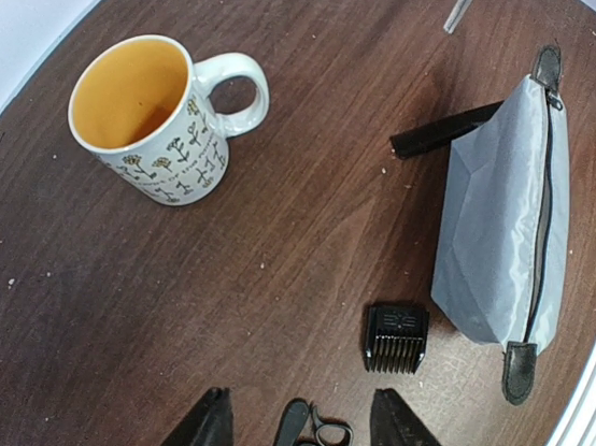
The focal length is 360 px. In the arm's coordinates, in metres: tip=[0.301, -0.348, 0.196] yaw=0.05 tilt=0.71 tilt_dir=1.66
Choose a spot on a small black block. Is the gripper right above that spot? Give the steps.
Small black block: pixel (396, 337)
Going straight down, the gripper lands at: (309, 353)
Error right in the picture: about 0.068 m
Error up in the picture: about 0.011 m
Picture right, in the arm's axes = (cos(yaw), sin(yaw)) = (cos(0.05), sin(0.05)) = (0.999, 0.050)
Picture up, in the arm's axes = (-sin(yaw), cos(yaw)) = (-0.050, 0.999)
Move = error right * picture right + error up * picture up = 0.068 * (0.999, 0.050) + 0.011 * (-0.050, 0.999) = (0.067, 0.014) m
Target = tip + move = (0.301, -0.348) + (0.067, 0.014) = (0.368, -0.334) m
Distance to move = sqrt(0.067^2 + 0.014^2) = 0.068 m
Lined up (within 0.02 m)? 0.068 >= 0.02, so no
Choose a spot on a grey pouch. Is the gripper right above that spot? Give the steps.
Grey pouch: pixel (495, 214)
Going straight down, the gripper lands at: (309, 353)
Error right in the picture: about 0.119 m
Error up in the picture: about 0.086 m
Picture right, in the arm's axes = (cos(yaw), sin(yaw)) = (cos(0.05), sin(0.05)) = (0.999, 0.050)
Picture up, in the arm's axes = (-sin(yaw), cos(yaw)) = (-0.050, 0.999)
Move = error right * picture right + error up * picture up = 0.119 * (0.999, 0.050) + 0.086 * (-0.050, 0.999) = (0.115, 0.092) m
Target = tip + move = (0.301, -0.348) + (0.115, 0.092) = (0.416, -0.256) m
Distance to move = sqrt(0.115^2 + 0.092^2) = 0.147 m
Lined up (within 0.02 m)? 0.147 >= 0.02, so no
